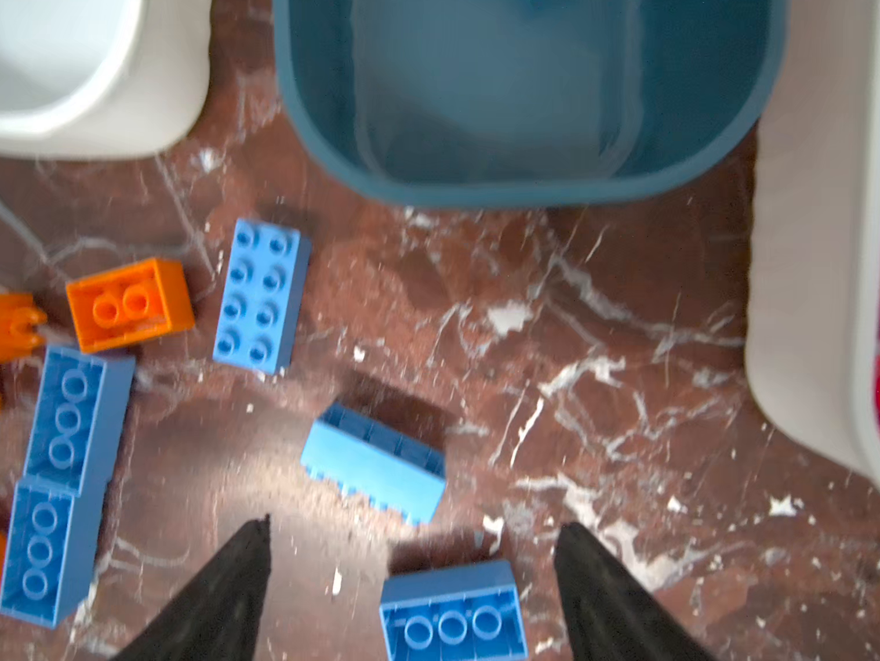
Of right or left, which half of the picture lacks the orange brick at column 130, row 304? Right
In a list sorted by increasing x-coordinate, would an object exactly at the image centre come before or after the white tub at column 18, row 60? After
If I tell a helper to swap the orange brick at column 130, row 304 with the blue brick at column 450, row 613, in which direction would they carry the orange brick at column 130, row 304 across the image, left or right? Right
Suppose the gripper picks items starting from the bottom of the frame and working up. Which of the orange brick at column 130, row 304 or the blue brick at column 450, row 613 does it pick first? The blue brick
With image rows numbered from the top starting at zero, is the row number of the orange brick at column 130, row 304 larger than that of the blue brick at column 450, row 613? No
